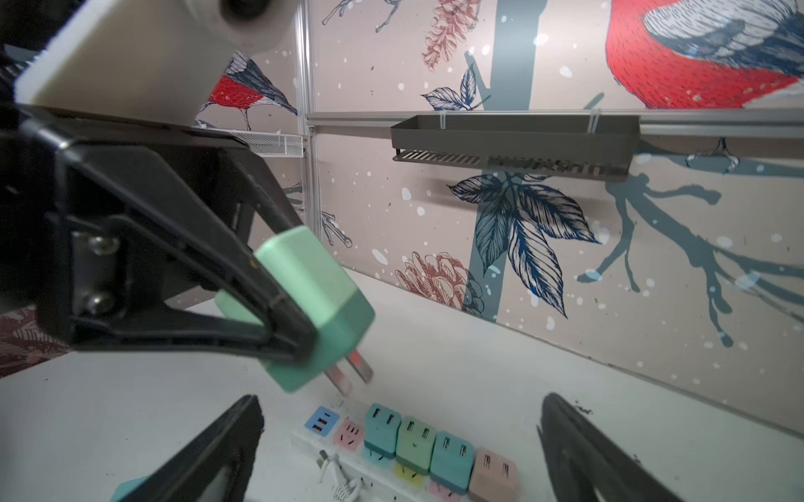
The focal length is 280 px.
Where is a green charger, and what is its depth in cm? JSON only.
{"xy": [294, 257], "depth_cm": 9.5}
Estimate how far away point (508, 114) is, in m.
0.534
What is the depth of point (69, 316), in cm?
8.7
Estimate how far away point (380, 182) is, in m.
0.803
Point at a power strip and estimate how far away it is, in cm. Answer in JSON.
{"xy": [392, 482], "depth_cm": 31.1}
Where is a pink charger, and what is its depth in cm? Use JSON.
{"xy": [495, 475], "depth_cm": 27.6}
